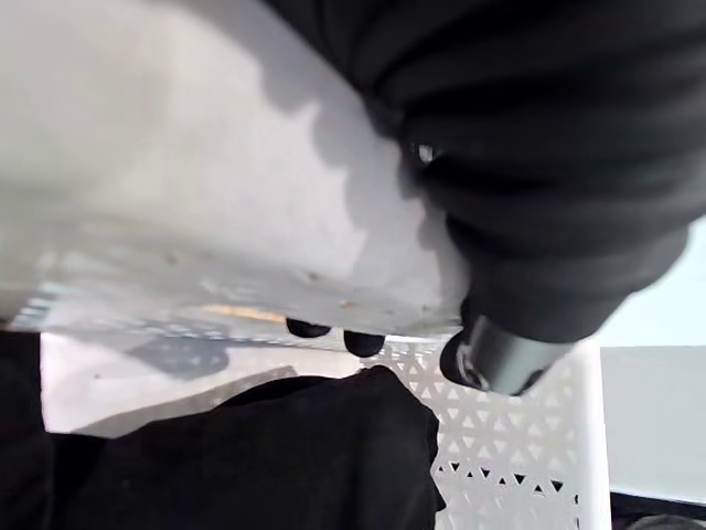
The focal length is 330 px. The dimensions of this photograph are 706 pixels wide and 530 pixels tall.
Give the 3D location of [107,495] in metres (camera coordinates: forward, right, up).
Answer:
(0.090, -0.069, -0.059)

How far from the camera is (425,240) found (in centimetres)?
7.3

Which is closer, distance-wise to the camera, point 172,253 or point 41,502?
point 172,253

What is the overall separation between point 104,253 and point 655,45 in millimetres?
86

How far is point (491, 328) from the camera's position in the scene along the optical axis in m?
0.073

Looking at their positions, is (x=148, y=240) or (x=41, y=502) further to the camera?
(x=41, y=502)

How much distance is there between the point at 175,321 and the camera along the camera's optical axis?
0.119 m

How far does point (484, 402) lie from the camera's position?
0.207 meters

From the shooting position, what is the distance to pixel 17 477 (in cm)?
8.2

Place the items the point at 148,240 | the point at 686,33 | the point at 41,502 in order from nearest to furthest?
1. the point at 686,33
2. the point at 148,240
3. the point at 41,502

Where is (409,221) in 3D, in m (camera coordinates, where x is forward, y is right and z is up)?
(0.069, 0.010, 0.011)

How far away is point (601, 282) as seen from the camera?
0.056m

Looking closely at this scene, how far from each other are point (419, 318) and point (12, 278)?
0.314 ft

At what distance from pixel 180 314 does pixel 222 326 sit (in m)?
0.026

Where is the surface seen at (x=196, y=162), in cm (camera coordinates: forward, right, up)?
(5.0, -2.5, 1.7)

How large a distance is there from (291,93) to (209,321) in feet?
0.317

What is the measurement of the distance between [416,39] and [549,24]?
16mm

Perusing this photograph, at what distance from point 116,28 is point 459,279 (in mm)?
75

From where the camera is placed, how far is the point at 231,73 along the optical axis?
0.046 metres

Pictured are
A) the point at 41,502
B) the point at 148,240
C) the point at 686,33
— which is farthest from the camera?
the point at 41,502

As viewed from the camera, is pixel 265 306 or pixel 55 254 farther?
pixel 265 306

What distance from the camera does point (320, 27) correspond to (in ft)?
0.149

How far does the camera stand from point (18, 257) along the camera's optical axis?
61 millimetres
